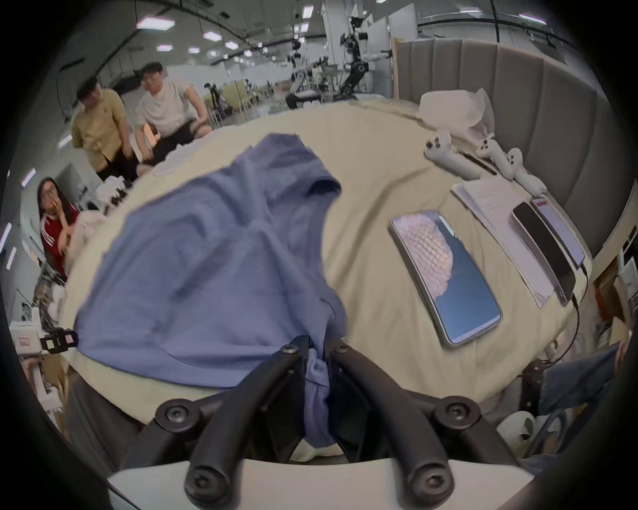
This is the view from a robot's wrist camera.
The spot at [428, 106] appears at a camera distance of 15.5 inches.
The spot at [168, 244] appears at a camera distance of 9.8 inches.
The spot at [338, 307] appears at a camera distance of 6.1 inches.
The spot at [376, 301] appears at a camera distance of 6.2 inches.
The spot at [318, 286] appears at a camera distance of 6.6 inches.
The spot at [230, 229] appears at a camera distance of 9.5 inches.
